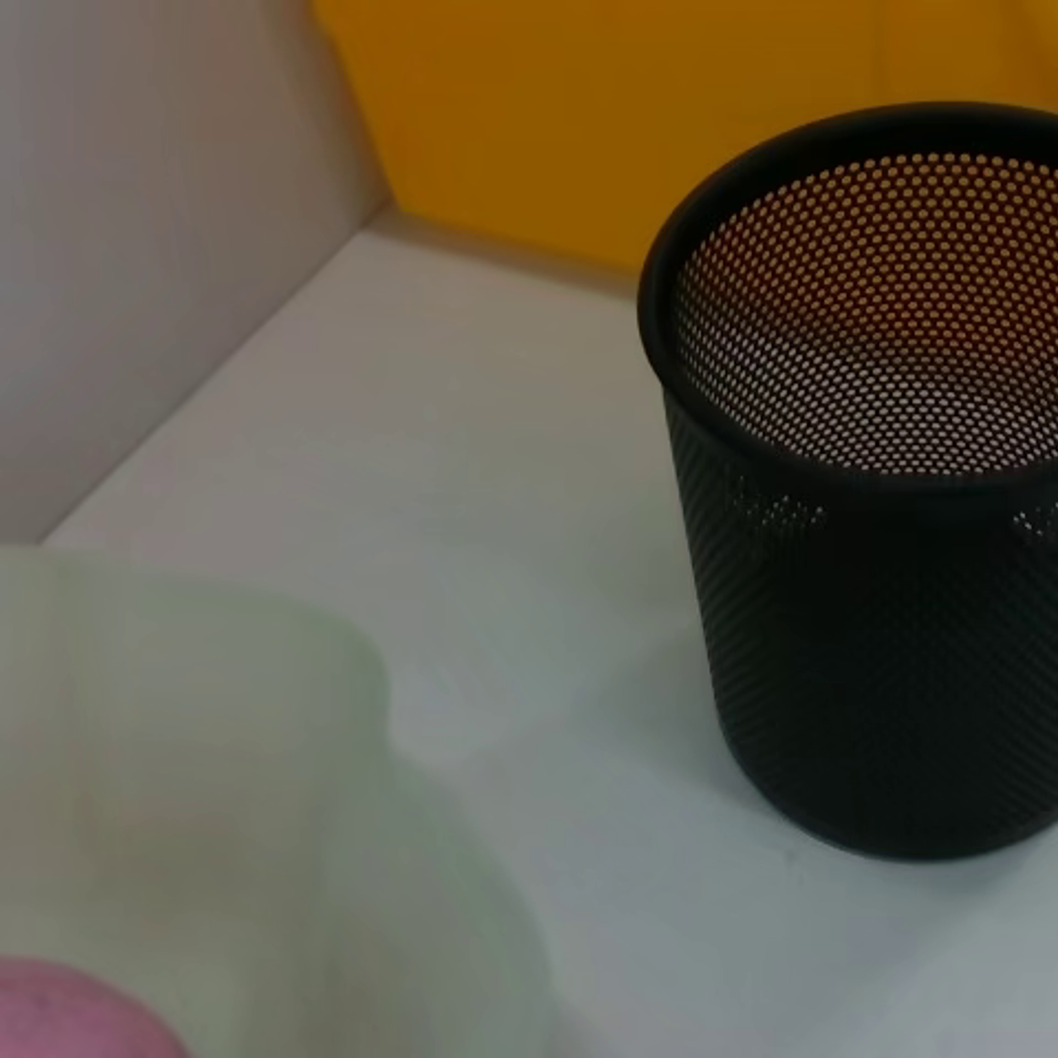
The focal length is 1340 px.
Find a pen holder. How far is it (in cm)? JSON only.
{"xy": [937, 508], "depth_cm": 16.7}
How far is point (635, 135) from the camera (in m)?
0.31
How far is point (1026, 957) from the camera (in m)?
0.23
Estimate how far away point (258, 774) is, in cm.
23.5
